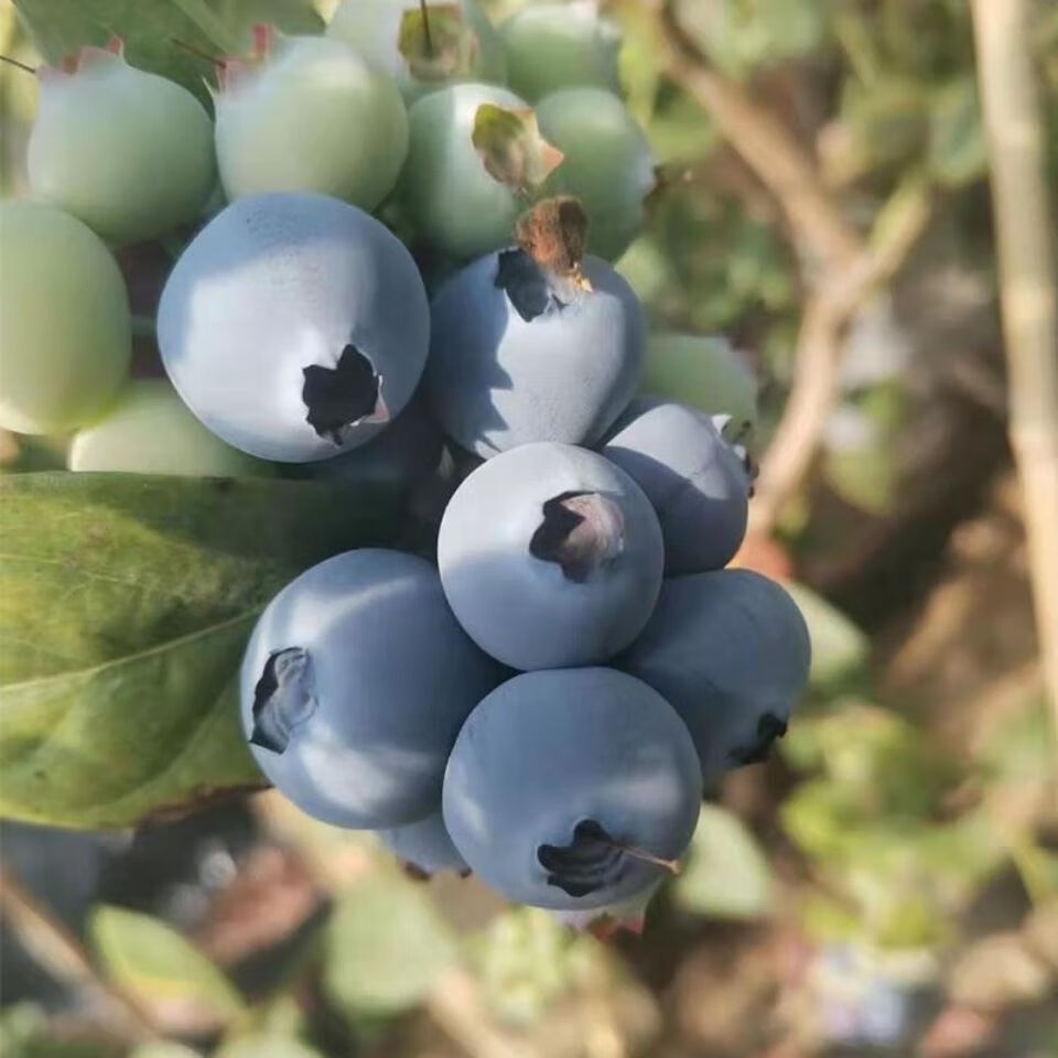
Q: What does the cluster of blueberries at (528, 574) measure across?
A: Approx. 31 millimeters
Q: What does the blueberry at (360, 688) measure across?
A: Approx. 15 millimeters
Q: Please, the length of the cluster of blueberries at (528, 574)?
A: Approx. 44 millimeters
Q: How far does the blueberry at (360, 688) lie from the point of view of this shot?
A: Approx. 111 millimeters
Q: For the log: distance between the blueberry calyx at (593, 860) and the brown dried sepal at (556, 238)?
A: Approx. 34 millimeters
